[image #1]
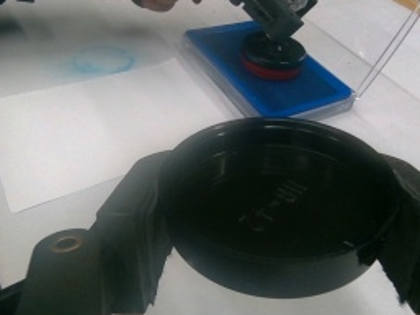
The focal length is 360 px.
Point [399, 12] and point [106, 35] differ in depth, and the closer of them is point [106, 35].
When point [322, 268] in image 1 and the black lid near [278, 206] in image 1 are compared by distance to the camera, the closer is point [322, 268] in image 1.
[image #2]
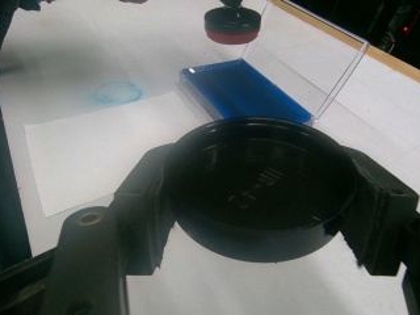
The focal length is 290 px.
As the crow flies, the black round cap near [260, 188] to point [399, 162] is 0.235 meters.
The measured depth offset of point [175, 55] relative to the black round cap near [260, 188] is 0.281 meters.
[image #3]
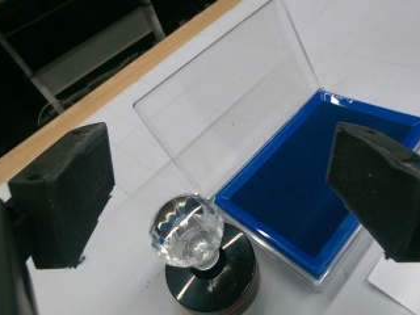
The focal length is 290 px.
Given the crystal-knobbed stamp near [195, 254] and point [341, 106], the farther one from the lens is point [341, 106].
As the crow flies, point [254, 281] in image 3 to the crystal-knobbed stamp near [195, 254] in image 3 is 0.048 meters.
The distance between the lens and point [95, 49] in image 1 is 0.319 meters.
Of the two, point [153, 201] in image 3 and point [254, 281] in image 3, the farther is point [153, 201] in image 3.
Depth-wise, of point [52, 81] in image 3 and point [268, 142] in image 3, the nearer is point [268, 142] in image 3.
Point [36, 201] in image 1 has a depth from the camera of 0.204 meters.
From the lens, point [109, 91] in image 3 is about 0.418 meters away.
